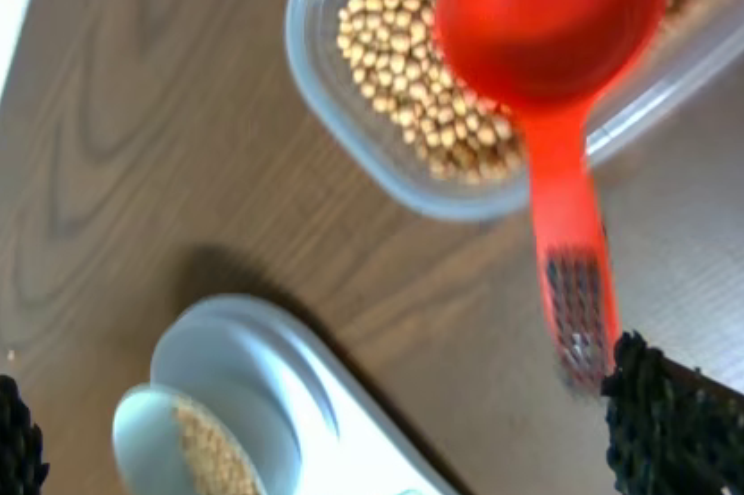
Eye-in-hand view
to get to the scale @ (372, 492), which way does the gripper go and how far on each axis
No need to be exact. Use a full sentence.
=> Reaching the scale @ (372, 492) means the fingers travel 4 centimeters right, 21 centimeters down and 16 centimeters forward.
